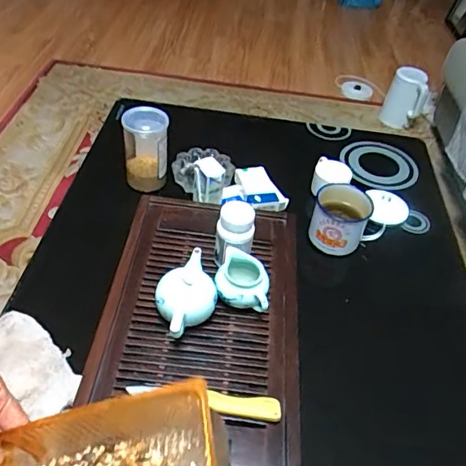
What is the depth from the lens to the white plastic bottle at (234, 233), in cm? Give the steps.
Edges: (224, 203), (221, 265)
True size across the view ~ 9.8 cm
Size in pixels = sqrt((224 - 221)**2 + (265 - 203)**2) = 62 px
Focal length ~ 490 px
Distance = focal length * true size / size in pixels = 490 * 9.8 / 62 = 77.5 cm
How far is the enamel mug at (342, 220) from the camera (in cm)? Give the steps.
Edges: (308, 226), (385, 226)
True size across the view ~ 14.8 cm
Size in pixels = 385 - 308 = 77 px
Distance = focal length * true size / size in pixels = 490 * 14.8 / 77 = 94.2 cm
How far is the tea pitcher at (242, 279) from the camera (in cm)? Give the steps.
Edges: (237, 248), (237, 308)
True size across the view ~ 9.2 cm
Size in pixels = 308 - 248 = 60 px
Distance = focal length * true size / size in pixels = 490 * 9.2 / 60 = 75.1 cm
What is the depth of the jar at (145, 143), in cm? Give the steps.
Edges: (144, 106), (144, 192)
True size across the view ~ 17.4 cm
Size in pixels = 192 - 106 = 86 px
Distance = focal length * true size / size in pixels = 490 * 17.4 / 86 = 99.1 cm
